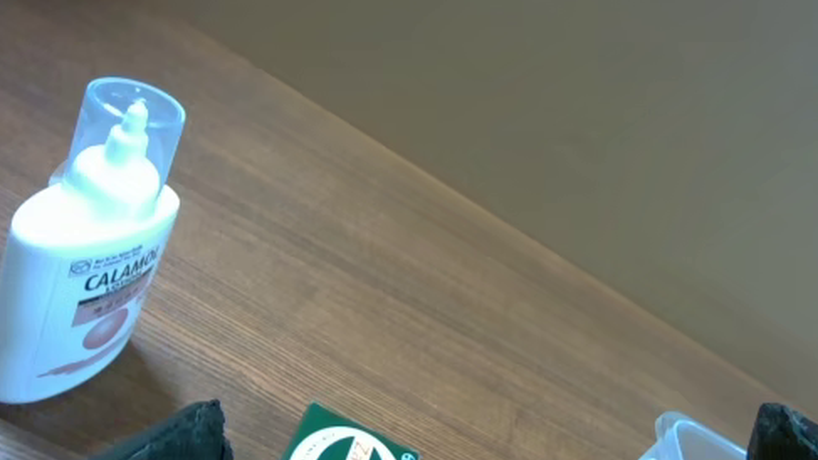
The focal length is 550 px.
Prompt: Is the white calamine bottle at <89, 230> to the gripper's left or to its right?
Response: The side of the gripper that the white calamine bottle at <89, 230> is on is the left.

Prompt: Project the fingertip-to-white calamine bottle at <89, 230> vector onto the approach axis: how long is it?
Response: The gripper's remaining advance to be level with the white calamine bottle at <89, 230> is 9.7cm.

